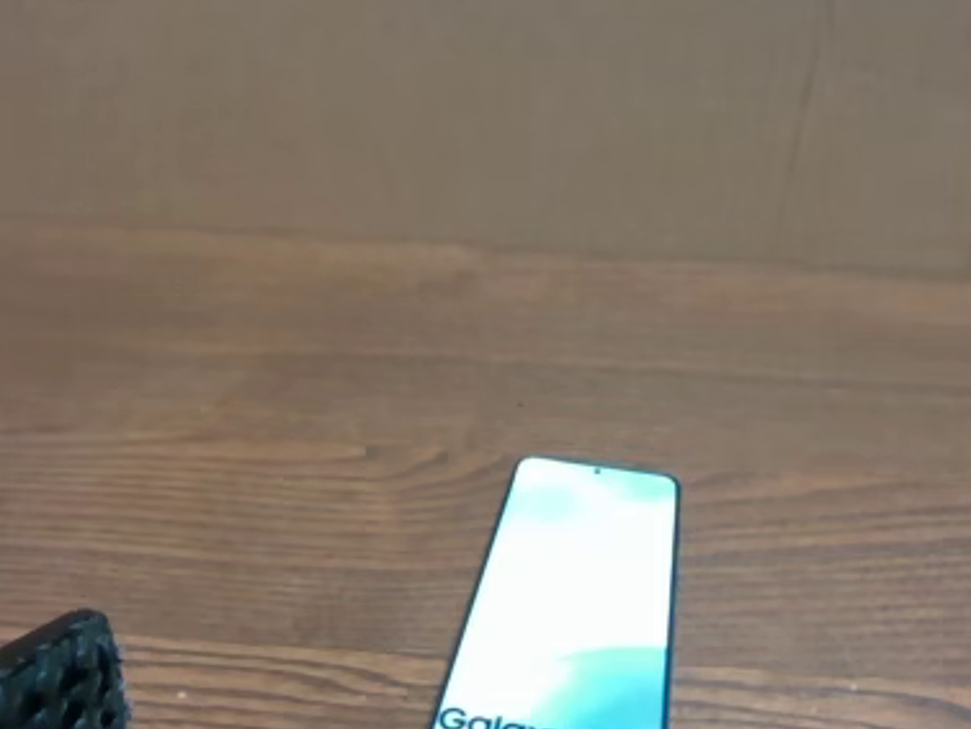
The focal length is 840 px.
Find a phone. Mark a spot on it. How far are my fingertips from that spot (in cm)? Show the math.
Where the fingertips would meet: at (523, 656), depth: about 9.5 cm
Phone: at (549, 709), depth: about 27.2 cm
Ahead = object depth - fingertip depth = 27.2 - 9.5 = 17.7 cm
Right of the fingertips: about 0.7 cm
Down from the fingertips: about 8.0 cm
Total distance = sqrt(ahead^2 + right^2 + down^2) = sqrt(17.7^2 + 0.7^2 + 8.0^2) = 19.4 cm
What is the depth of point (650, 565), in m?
0.33
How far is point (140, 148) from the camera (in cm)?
58.8
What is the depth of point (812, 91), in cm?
55.7
